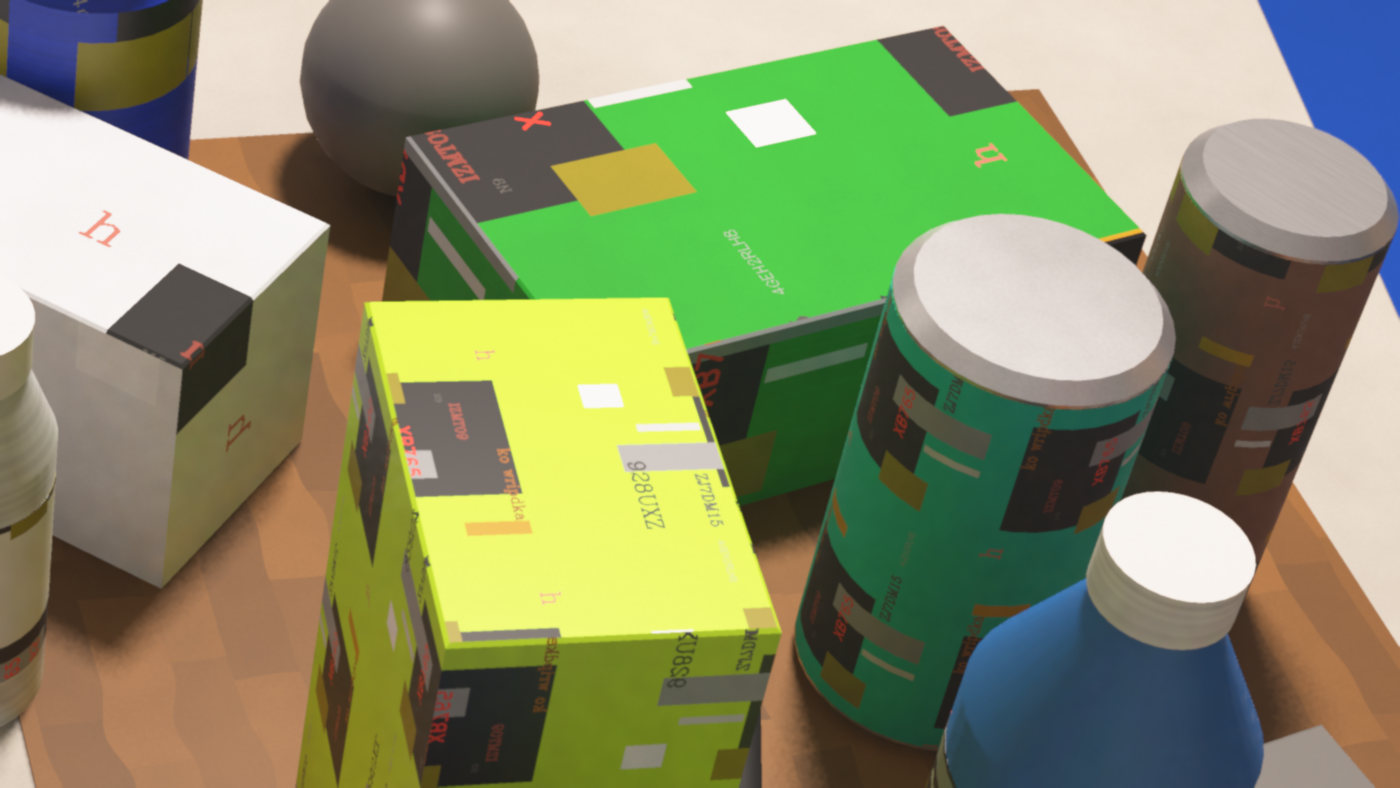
- How far back from the lens is the can @ column 1257, row 310? I need it in millimetres.
- 750 mm
- Guess how far the spot at column 682, row 633 is from the lens. I need it in millimetres.
- 584 mm
- If you measured from the camera, would the spot at column 558, row 694 or the spot at column 1011, row 388 be closer?
- the spot at column 558, row 694
- Need depth of the ball @ column 410, row 76 from the camera. I need it in millimetres.
- 859 mm
- Camera-to-spot at column 47, row 215 range? I need it in millimetres.
- 759 mm
